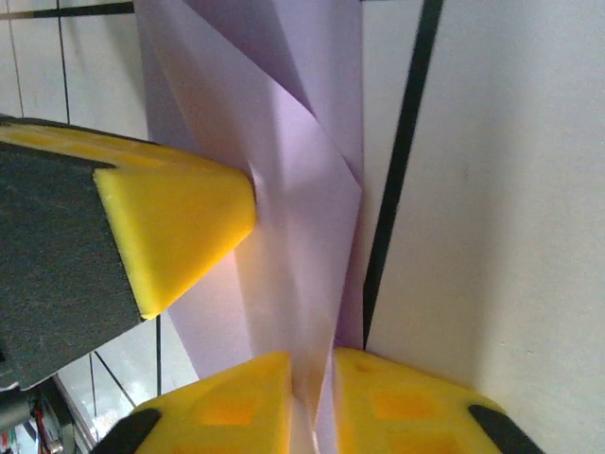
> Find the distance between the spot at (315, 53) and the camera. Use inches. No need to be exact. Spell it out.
Three inches
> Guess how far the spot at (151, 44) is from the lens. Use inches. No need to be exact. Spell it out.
Five inches
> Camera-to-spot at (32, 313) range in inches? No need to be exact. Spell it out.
Three inches
